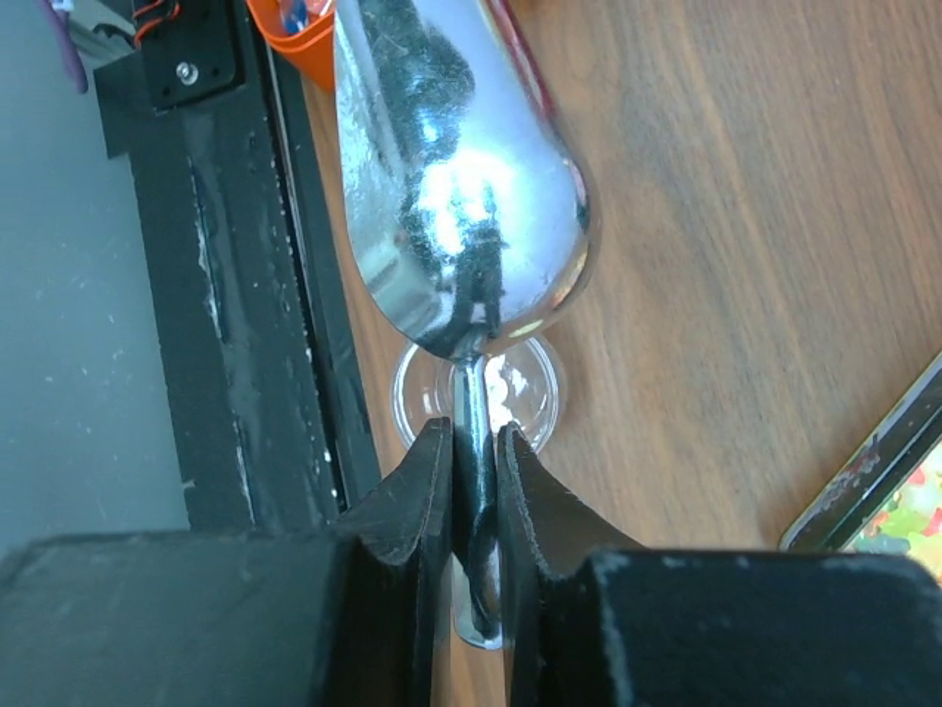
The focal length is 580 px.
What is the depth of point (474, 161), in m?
0.11
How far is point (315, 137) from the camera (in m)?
0.37
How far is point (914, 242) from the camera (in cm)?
28.4
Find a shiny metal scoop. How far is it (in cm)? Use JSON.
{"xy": [465, 195], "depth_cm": 11.4}
